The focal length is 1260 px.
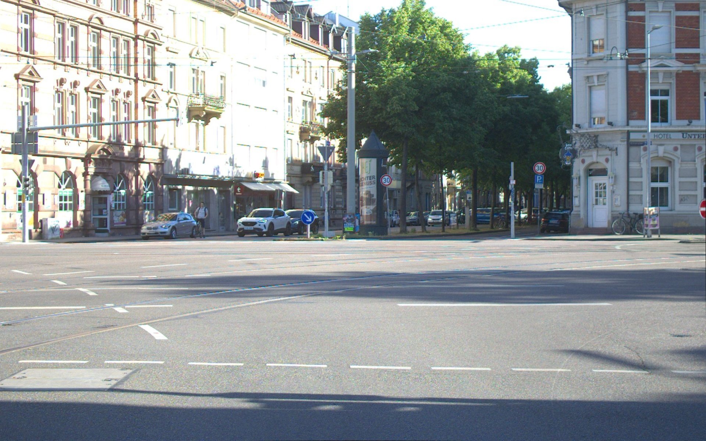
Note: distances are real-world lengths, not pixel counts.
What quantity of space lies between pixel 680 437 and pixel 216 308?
29.5 ft

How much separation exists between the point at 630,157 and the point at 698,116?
361 cm

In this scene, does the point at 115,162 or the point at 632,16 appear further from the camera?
the point at 115,162

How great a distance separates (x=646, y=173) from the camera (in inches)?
2266

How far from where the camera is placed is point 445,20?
69.6m

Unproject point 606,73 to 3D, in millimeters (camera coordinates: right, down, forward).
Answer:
(11903, -6603, 58594)

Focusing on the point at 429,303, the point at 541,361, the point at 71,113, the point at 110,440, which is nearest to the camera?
the point at 110,440

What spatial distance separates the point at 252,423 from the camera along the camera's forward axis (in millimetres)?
8274

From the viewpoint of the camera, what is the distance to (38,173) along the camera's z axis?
190 ft

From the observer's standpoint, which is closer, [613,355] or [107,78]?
[613,355]

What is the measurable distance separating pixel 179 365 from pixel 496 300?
26.7ft

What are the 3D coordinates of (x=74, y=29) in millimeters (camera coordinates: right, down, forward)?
(-14416, -9686, 65746)

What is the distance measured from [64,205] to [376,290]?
47043 millimetres

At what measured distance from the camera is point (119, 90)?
6984 centimetres

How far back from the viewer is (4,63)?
58.8 metres

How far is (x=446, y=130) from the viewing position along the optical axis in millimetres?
68496

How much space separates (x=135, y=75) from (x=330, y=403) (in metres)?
64.6

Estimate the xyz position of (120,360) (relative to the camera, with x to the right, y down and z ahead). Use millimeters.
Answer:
(-2017, 1261, 11059)

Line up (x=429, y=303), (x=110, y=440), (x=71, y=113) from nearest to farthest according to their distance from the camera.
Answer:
(x=110, y=440) < (x=429, y=303) < (x=71, y=113)

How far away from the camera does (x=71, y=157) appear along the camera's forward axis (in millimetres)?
65059

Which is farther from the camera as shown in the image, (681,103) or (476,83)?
(476,83)

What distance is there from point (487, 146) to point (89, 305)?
59.6 meters

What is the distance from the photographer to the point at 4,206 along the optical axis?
5864 cm
